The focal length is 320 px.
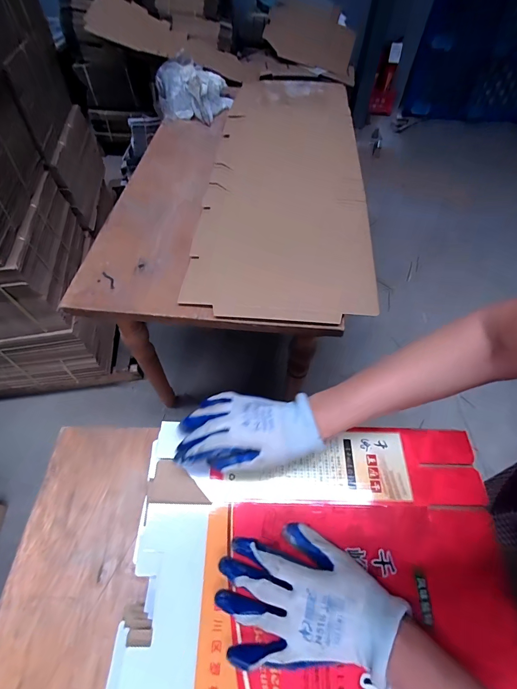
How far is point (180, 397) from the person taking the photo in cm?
137.6

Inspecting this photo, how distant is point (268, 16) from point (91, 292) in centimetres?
222.5

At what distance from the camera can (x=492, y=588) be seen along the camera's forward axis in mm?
357

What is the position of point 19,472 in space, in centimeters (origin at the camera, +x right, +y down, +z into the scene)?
(-89.8, 48.0, 122.0)

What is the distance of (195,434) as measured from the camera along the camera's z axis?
37.4 cm

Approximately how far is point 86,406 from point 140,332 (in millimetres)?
592

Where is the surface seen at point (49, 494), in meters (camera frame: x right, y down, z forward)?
(-0.308, 0.221, 0.477)

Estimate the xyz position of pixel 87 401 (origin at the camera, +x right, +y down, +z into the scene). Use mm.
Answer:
(-686, 230, 1298)

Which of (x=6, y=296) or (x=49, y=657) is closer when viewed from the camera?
(x=49, y=657)

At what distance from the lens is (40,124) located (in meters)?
1.047

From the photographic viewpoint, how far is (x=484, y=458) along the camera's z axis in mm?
1289

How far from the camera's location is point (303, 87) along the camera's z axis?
1.277 meters

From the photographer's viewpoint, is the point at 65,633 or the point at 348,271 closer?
the point at 65,633

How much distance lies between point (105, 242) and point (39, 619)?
0.677 m

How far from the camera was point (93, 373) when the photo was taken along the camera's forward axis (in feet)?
4.148

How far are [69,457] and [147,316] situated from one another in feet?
0.955

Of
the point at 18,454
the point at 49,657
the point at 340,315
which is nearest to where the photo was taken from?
the point at 49,657

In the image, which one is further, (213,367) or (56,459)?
(213,367)

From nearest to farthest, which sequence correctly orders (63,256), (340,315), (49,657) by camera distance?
(49,657)
(340,315)
(63,256)

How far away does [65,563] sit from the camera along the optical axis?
432 millimetres

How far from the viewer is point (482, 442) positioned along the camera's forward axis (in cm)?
129.3

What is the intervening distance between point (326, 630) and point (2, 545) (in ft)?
4.195

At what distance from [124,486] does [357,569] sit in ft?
1.111
